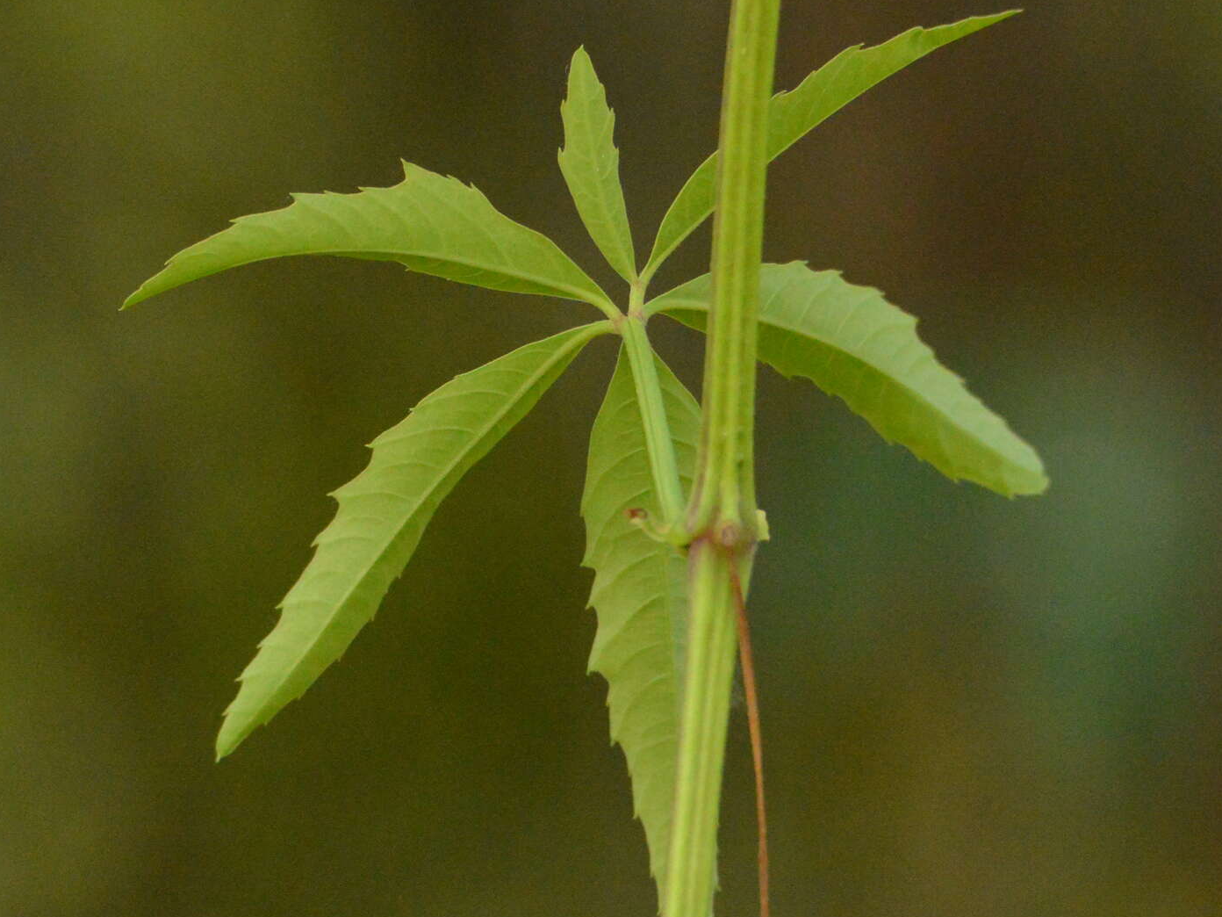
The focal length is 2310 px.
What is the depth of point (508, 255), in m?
0.261
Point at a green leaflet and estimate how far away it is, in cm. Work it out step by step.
Position in the image: (636, 595)
Opposite edges: (621, 351), (658, 897)
Span in the image = sqrt((658 - 621)**2 + (897 - 351)**2) = 547 px
True span ~ 6.0 cm
Distance = focal length * true span / span in the image = 2310 * 6.0 / 547 = 25.3 cm
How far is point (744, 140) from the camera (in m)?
0.212
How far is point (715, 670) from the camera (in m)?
0.213
